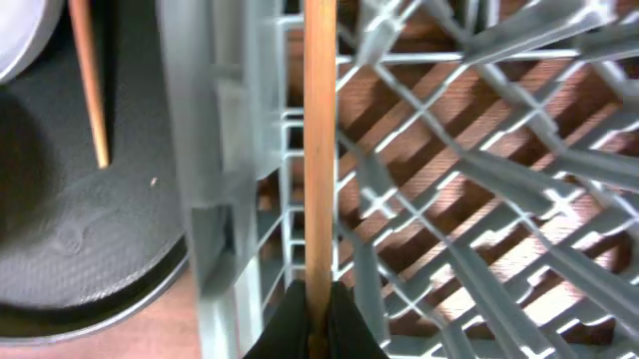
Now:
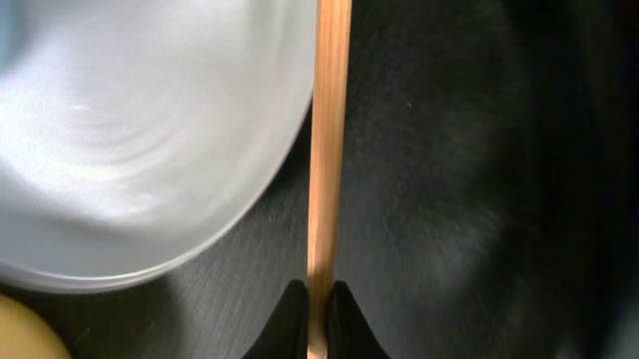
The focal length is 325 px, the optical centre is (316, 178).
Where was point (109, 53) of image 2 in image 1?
out of view
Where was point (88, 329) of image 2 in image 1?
out of view
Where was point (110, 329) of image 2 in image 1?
out of view
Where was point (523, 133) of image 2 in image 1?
out of view
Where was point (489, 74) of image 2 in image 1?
out of view
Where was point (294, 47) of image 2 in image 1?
out of view
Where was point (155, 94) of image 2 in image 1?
out of view
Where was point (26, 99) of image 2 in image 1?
out of view
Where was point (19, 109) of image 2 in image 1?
out of view
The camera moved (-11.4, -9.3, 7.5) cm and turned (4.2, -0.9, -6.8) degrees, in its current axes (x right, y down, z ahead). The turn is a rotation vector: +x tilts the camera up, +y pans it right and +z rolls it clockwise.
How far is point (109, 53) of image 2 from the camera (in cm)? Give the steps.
Match in image 1: out of view, so can't triangulate
Estimated depth ≈ 12.0 cm
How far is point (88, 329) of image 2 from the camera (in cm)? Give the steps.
Match in image 1: out of view, so can't triangulate
Estimated depth ≈ 14.1 cm
